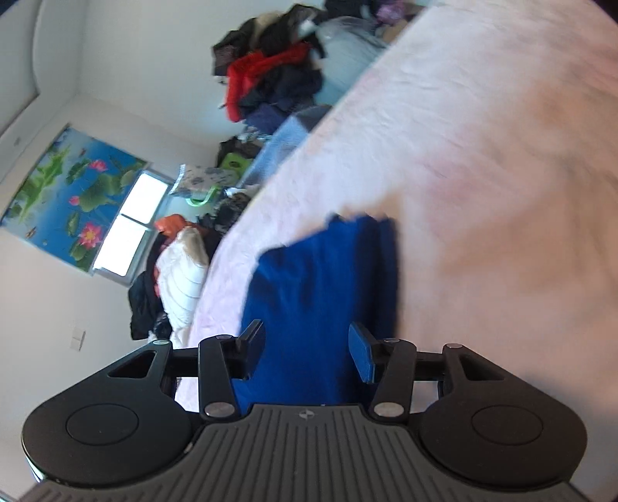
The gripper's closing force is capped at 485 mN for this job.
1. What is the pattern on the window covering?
Pink flowers and green leaves
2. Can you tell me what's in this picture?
A black two-fingered gripper is over a folded piece of cloth on a pale bed, with piles of clothes and a window in the background.
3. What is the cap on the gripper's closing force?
The closing force is capped at 485 mN.
4. Give an estimate of the distance between the spot at pixel <305, 53> and the pink bed cover at <482, 155>. Round it.
168 centimeters
5. i need the depth for the pink bed cover at <482, 155>
Round it.
17 centimeters
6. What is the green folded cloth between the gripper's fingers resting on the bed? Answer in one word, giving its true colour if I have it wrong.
Blue
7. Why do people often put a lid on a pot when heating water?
A lid keeps the heat in, so the water boils sooner.
